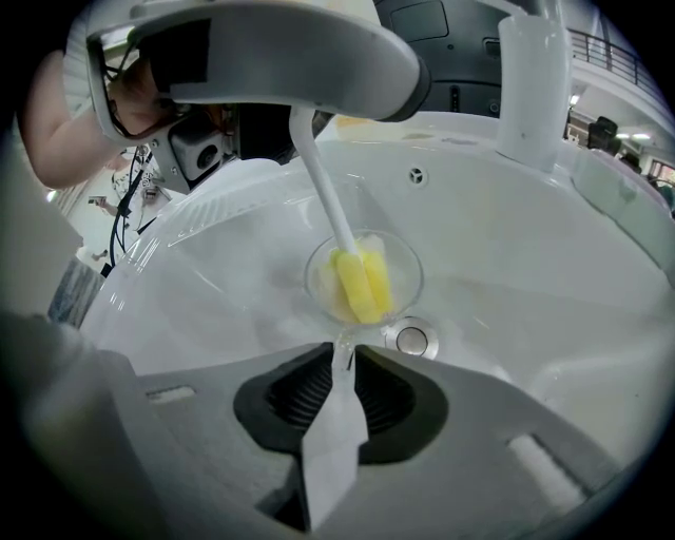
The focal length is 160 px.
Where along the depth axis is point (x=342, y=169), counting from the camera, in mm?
240
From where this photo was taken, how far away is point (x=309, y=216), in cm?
22.0
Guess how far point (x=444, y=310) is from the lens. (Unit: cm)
15.3
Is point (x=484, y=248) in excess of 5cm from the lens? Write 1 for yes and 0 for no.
1
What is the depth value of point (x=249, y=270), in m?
0.200
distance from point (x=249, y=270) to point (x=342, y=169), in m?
0.213
